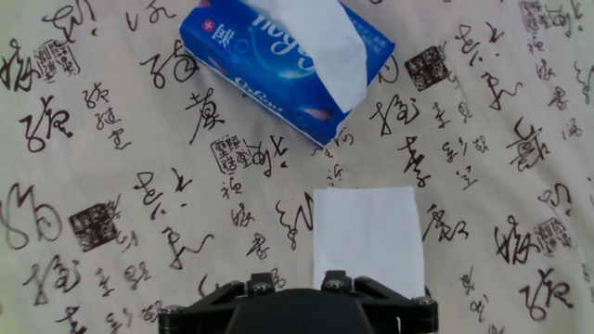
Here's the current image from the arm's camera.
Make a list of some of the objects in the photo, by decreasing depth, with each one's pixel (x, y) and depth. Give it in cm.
white paper sheet: [375, 234]; 34.5 cm
blue tissue pack: [238, 43]; 29.9 cm
white paper sheet: [322, 29]; 28.5 cm

